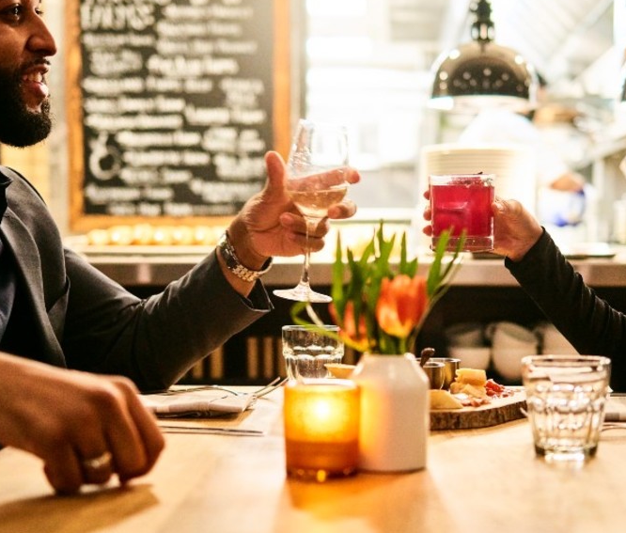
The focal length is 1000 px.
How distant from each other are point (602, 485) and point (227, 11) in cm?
341

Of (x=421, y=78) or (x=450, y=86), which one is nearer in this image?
(x=450, y=86)

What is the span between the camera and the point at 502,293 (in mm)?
3082

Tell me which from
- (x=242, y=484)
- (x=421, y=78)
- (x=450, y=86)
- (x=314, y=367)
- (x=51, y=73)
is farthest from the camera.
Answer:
(x=421, y=78)

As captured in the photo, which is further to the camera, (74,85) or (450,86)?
(74,85)

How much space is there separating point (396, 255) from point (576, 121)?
4.83 m

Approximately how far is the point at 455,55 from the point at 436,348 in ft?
2.97

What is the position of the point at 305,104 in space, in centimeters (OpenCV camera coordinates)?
(-3, -69, 422)

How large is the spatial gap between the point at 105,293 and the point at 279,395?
0.43 meters

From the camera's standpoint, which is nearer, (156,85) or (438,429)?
(438,429)

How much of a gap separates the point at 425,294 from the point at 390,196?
11.6 meters

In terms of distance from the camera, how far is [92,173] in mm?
4208

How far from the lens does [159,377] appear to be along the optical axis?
1781 millimetres

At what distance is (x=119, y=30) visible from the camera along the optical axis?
4156mm

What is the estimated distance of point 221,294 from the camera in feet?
5.64

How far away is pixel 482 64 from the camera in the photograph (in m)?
2.96

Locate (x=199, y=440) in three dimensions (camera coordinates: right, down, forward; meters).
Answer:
(-0.15, 0.23, 1.33)

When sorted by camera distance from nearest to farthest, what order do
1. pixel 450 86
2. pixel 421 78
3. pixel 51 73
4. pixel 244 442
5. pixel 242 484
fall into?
pixel 242 484, pixel 244 442, pixel 450 86, pixel 51 73, pixel 421 78

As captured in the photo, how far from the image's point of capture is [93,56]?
4.16 meters

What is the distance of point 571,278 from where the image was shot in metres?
1.87

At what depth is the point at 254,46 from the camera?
164 inches

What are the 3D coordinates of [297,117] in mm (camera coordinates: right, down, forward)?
(-64, -627, 4170)

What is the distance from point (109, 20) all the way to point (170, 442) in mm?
3163
